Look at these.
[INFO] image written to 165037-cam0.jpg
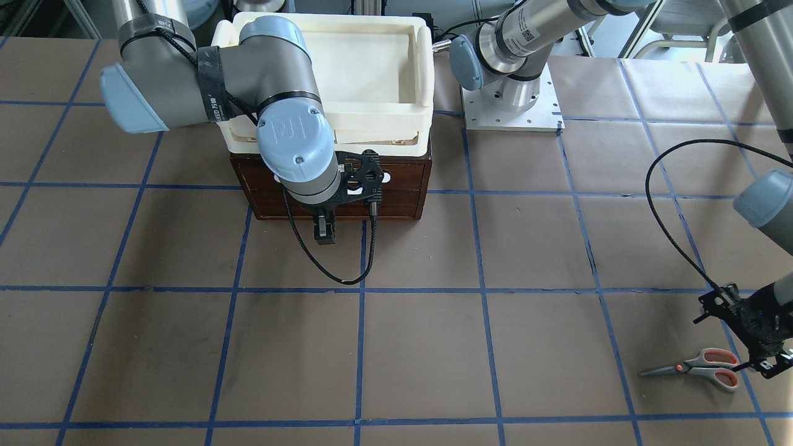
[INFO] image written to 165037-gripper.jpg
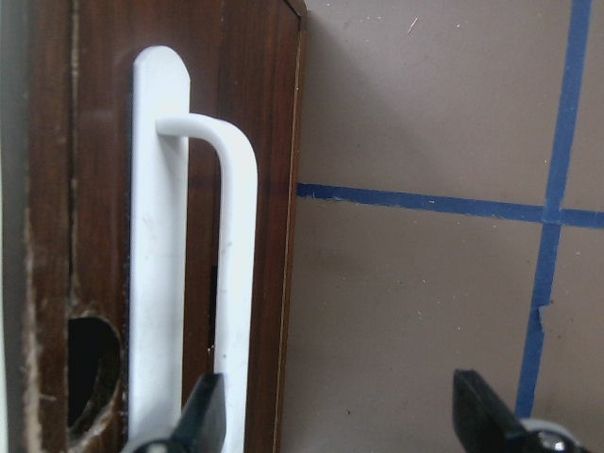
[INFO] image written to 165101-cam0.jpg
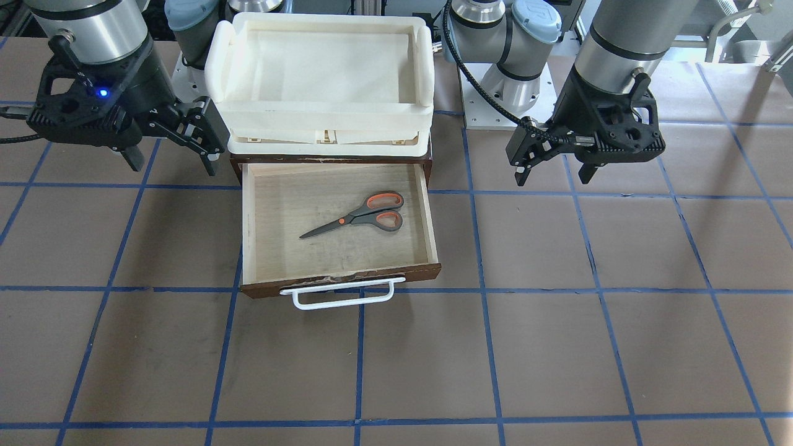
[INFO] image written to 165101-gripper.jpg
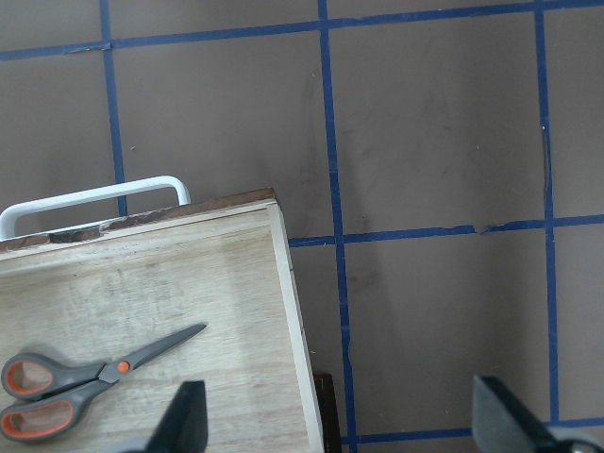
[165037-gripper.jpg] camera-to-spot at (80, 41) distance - 11.4 cm
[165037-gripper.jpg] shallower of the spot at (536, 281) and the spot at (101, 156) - The spot at (101, 156)
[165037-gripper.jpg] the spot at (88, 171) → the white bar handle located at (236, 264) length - 5.1 cm
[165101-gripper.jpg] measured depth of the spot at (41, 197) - 49.9 cm
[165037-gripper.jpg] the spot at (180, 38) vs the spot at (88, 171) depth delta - 3.5 cm
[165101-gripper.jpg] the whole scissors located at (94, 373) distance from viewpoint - 38.3 cm
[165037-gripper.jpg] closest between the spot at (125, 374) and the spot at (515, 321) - The spot at (125, 374)
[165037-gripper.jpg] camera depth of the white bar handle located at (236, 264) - 14.0 cm
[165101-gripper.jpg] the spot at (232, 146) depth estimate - 49.0 cm
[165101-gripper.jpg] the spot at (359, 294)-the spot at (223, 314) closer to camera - The spot at (223, 314)
